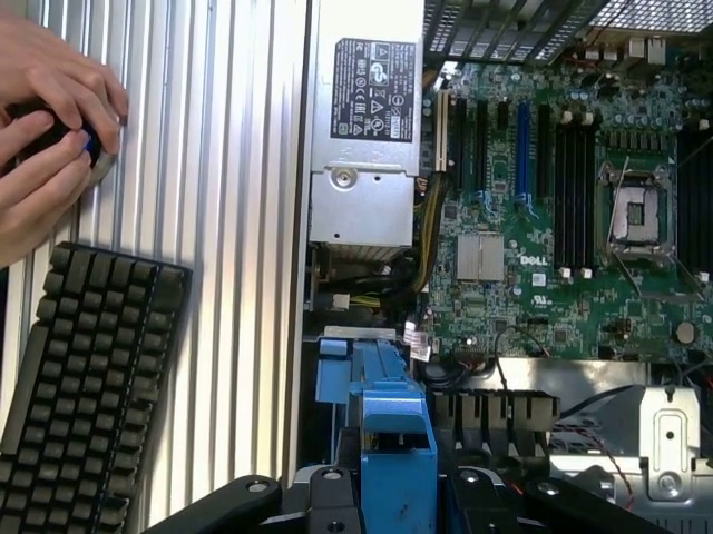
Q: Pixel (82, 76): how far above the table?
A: 4.7 centimeters
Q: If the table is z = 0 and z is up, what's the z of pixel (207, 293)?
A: 0.0 centimeters
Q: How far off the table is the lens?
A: 42.9 centimeters
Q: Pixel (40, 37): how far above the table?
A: 3.6 centimeters
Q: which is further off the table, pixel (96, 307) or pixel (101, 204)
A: pixel (96, 307)
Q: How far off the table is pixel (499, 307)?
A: 2.3 centimeters
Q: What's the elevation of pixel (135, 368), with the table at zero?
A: 3.8 centimeters
